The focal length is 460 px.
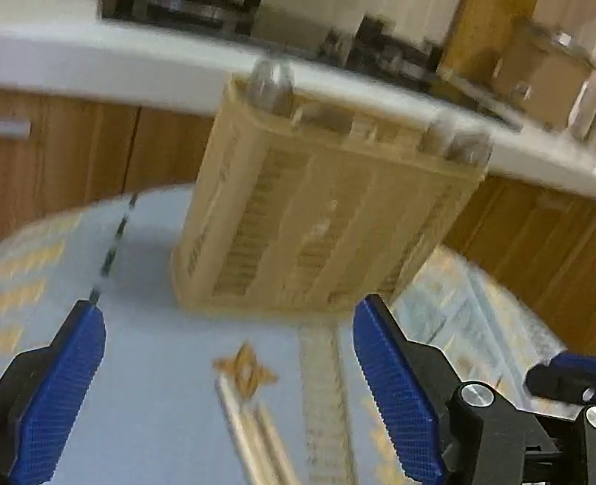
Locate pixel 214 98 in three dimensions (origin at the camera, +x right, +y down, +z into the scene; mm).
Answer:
(-78, -137, 410)

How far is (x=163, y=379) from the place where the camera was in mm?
250

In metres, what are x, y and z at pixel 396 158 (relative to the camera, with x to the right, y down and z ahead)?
(0.058, -0.048, 0.258)

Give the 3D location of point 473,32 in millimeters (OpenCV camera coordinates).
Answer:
(533, -586, 1154)

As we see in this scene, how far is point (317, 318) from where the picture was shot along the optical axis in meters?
0.342

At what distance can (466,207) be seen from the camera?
2.350ft

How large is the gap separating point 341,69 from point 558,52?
0.753 meters

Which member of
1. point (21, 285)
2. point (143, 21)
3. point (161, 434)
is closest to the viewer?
point (161, 434)

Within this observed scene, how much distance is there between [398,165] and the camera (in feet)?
0.863

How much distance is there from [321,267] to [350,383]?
0.279 ft

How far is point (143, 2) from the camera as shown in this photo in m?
0.519

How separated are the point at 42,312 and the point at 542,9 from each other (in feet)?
5.361

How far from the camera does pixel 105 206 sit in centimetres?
34.3

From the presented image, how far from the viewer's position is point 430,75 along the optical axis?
2.588 feet

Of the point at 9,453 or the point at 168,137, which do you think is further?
the point at 168,137

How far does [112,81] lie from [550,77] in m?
1.054

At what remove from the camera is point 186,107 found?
405 mm

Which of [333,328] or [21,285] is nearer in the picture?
[21,285]

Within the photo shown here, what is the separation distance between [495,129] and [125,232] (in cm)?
59.0

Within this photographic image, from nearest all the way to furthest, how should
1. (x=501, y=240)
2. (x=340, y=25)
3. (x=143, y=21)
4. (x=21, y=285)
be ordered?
(x=21, y=285), (x=143, y=21), (x=501, y=240), (x=340, y=25)

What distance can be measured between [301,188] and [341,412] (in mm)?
148

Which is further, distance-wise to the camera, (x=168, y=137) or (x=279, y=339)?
(x=168, y=137)

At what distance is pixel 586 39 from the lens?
121.1cm
